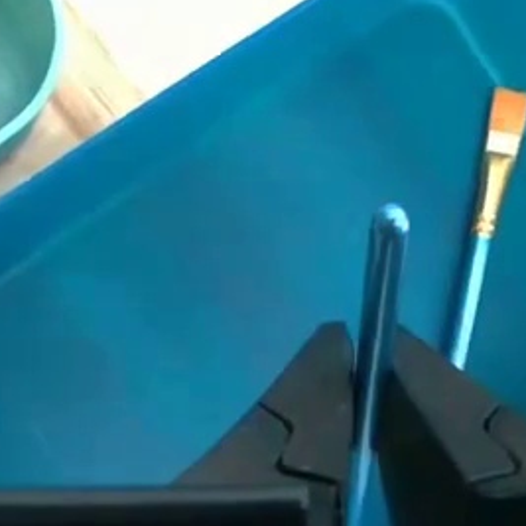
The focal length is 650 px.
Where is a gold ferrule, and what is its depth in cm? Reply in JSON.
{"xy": [497, 172], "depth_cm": 23.6}
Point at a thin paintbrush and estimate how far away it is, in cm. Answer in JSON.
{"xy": [509, 105], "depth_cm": 23.9}
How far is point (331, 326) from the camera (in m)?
0.103
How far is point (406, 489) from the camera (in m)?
0.080
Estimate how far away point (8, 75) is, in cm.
19.1
